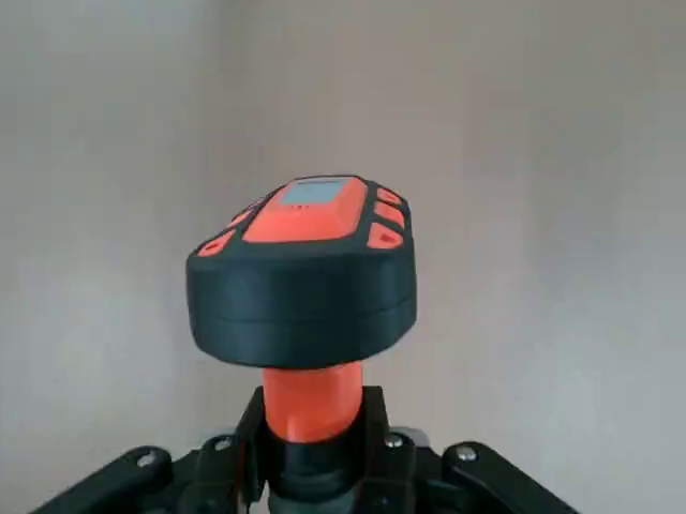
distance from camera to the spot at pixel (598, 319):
326 mm.
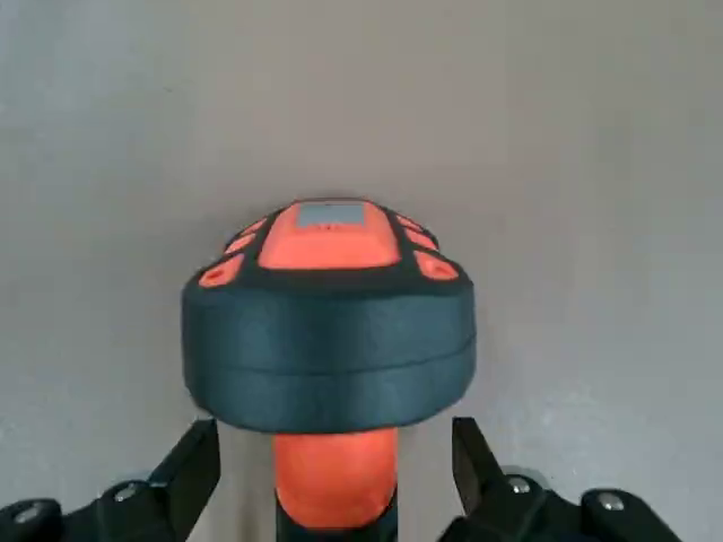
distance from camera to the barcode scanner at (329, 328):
84 mm.
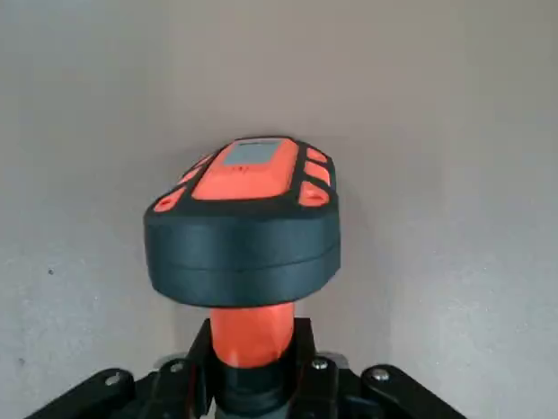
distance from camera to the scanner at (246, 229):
103 mm.
